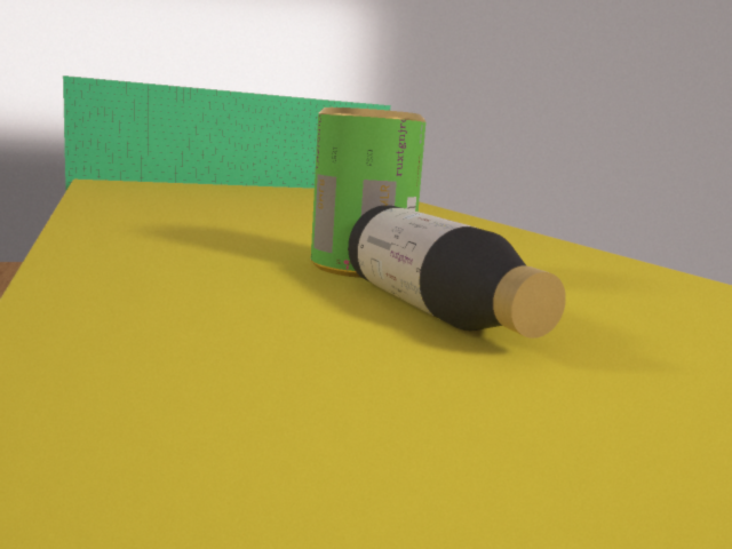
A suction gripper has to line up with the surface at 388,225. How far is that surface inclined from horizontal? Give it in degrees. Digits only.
45
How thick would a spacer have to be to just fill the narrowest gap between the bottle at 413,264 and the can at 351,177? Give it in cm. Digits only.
1.1
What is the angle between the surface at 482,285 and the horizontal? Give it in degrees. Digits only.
75
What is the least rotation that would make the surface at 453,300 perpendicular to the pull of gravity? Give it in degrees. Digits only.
75
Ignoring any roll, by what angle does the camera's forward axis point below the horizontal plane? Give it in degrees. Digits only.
12
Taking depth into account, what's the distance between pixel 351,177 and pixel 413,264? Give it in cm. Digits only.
10.9
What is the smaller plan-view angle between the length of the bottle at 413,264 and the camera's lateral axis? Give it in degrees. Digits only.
64
